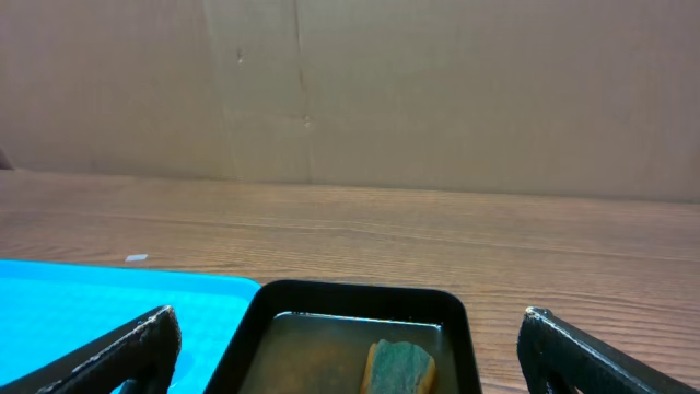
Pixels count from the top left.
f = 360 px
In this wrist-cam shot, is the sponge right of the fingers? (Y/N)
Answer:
Y
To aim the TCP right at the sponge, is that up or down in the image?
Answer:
down
